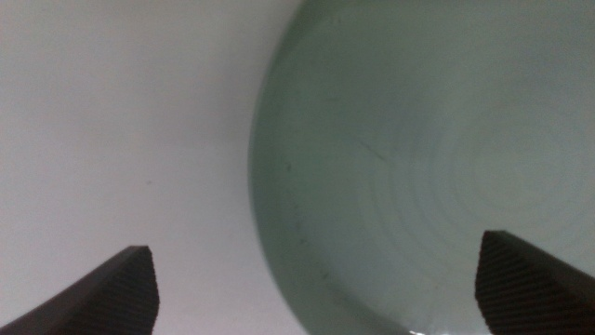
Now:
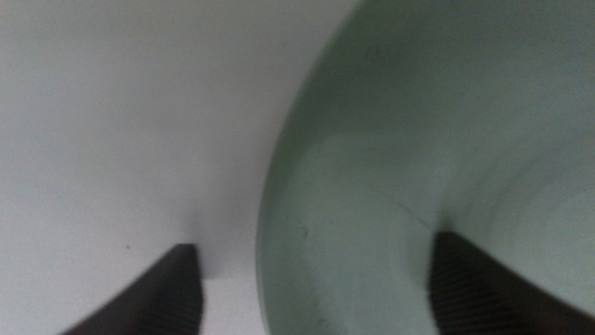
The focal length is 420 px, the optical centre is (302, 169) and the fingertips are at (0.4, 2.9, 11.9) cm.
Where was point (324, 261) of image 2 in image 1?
[305, 190]
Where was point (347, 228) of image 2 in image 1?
[322, 163]
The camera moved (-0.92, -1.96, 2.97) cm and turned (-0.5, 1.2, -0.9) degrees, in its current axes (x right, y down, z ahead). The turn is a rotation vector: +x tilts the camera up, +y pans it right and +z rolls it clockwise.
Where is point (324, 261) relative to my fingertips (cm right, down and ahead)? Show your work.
In image 1: (305, 190)
Lens distortion: small
With the camera's turn undone = (305, 190) rotated by (0.5, -1.2, 0.9) degrees = (296, 186)
Parallax in y = 186 − 261 = -75 px
Pixels from centre = 186 − 169 = 17 px
Depth = (focal length × move down − pixels from centre × move ahead) ÷ parallax = (420 × (-1.96) − 17 × 2.97) ÷ (-75) = (-823.2 − 50.49) ÷ (-75) = -873.69 ÷ (-75) = 11.6 cm
Right of the camera = (x − centre x) × depth ÷ focal length = (324 − 302) × 11.6 ÷ 420 = 0.6 cm
Down from the camera = (y − centre y) × depth ÷ focal length = (261 − 169) × 11.6 ÷ 420 = 2.5 cm
Offset = (right, down, depth) − fingertips = (0.6, 2.5, 11.6) − (0.4, 2.9, 11.9) = (0.2, -0.4, -0.3) cm
Would closing now pinch that exact spot? yes
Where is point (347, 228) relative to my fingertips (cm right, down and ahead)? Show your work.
In image 1: (322, 163)
Lens distortion: small
With the camera's turn undone = (322, 163) rotated by (0.5, -1.2, 0.9) degrees = (313, 160)
Parallax in y = 160 − 228 = -68 px
Pixels from centre = 160 − 169 = -9 px
Depth = (focal length × move down − pixels from centre × move ahead) ÷ parallax = (420 × (-1.96) − (-9) × 2.97) ÷ (-68) = (-823.2 − (-26.73)) ÷ (-68) = -796.47 ÷ (-68) = 11.7 cm
Right of the camera = (x − centre x) × depth ÷ focal length = (347 − 302) × 11.7 ÷ 420 = 1.3 cm
Down from the camera = (y − centre y) × depth ÷ focal length = (228 − 169) × 11.7 ÷ 420 = 1.6 cm
Offset = (right, down, depth) − fingertips = (1.3, 1.6, 11.7) − (0.4, 2.9, 11.9) = (0.9, -1.3, -0.2) cm
Would closing now pinch that exact spot? maybe
